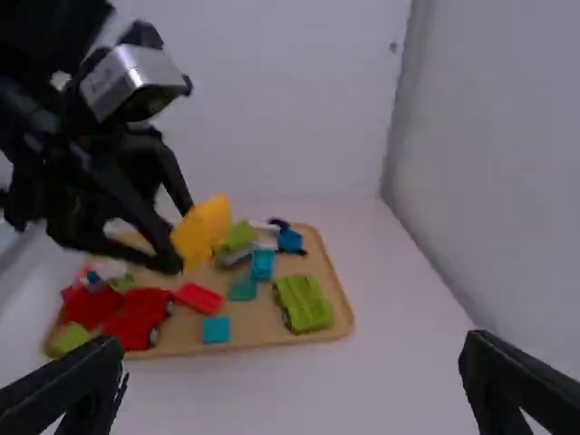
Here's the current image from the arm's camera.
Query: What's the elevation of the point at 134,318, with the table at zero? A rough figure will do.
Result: 1 in
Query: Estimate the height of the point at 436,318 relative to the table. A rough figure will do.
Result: 0 in
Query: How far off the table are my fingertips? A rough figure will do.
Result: 11 in
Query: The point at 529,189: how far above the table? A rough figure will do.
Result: 7 in
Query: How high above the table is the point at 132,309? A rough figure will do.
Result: 1 in
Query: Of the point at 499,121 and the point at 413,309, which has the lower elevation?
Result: The point at 413,309
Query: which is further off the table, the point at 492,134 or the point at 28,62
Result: The point at 28,62
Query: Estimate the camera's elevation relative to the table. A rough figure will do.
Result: 14 in
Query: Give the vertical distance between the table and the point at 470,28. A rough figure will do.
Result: 14 in
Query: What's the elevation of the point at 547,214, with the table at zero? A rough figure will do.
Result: 7 in
